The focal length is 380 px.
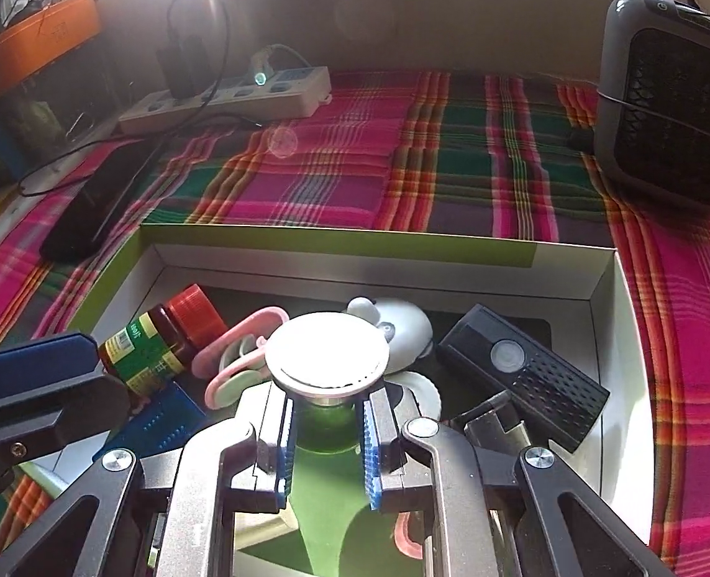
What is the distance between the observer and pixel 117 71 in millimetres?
433

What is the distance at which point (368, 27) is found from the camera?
1.091 ft

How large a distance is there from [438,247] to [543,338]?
0.200ft

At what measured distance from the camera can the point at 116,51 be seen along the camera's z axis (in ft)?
1.329

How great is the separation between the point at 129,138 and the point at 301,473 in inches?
16.62

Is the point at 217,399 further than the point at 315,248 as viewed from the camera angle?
No

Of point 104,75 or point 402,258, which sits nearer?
point 402,258

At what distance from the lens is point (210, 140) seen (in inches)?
12.20

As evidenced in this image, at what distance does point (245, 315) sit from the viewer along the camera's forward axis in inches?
7.07

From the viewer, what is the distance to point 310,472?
130 mm

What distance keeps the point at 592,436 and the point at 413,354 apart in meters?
0.082

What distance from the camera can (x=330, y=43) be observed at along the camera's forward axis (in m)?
0.355

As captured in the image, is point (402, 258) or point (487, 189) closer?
point (402, 258)

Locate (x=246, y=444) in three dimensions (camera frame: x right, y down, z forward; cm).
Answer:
(-2.2, 3.4, 7.5)

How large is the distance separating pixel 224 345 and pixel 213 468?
8.9 centimetres

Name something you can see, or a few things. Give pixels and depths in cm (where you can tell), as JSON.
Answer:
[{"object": "white round disc", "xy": [328, 355], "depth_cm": 10.3}, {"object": "orange bin", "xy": [33, 35], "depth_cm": 26.6}, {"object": "grey fan", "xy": [679, 91]}, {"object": "black remote", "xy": [524, 380], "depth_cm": 11.9}]

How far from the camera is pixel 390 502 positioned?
0.071 m

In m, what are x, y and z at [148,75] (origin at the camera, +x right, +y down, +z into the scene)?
(-0.295, -0.306, 0.432)
